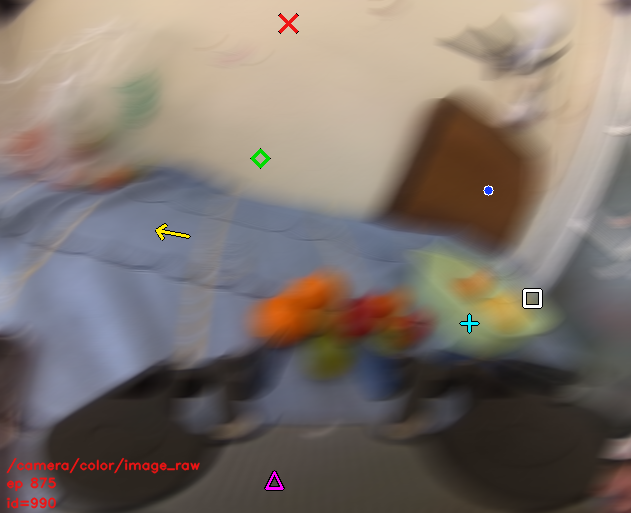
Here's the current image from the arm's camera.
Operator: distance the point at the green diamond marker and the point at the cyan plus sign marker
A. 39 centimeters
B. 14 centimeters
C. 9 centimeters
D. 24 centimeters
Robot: A.
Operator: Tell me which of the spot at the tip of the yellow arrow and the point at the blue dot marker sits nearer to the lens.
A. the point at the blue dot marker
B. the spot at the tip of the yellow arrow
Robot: B.
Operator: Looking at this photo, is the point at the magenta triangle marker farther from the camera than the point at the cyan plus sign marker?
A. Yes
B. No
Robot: B.
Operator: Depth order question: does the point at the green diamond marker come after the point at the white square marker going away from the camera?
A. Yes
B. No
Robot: B.
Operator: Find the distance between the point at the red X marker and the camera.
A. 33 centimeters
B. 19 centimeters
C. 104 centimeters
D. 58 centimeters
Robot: A.
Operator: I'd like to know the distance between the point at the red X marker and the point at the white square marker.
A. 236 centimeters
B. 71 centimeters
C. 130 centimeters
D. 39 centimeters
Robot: B.
